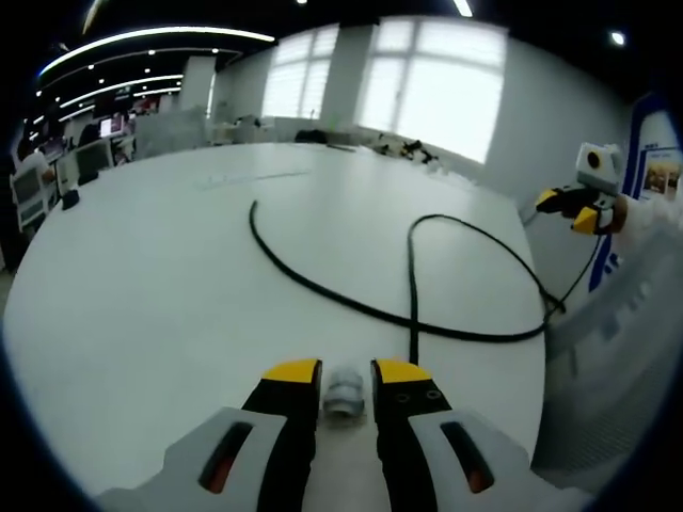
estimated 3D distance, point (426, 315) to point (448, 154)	2366 mm
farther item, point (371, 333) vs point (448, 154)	Point (448, 154)
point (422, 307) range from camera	200 mm
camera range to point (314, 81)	2546 mm
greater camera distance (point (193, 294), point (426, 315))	Point (426, 315)
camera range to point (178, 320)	131 mm
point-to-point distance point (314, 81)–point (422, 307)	3558 mm
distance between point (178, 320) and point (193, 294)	29 mm
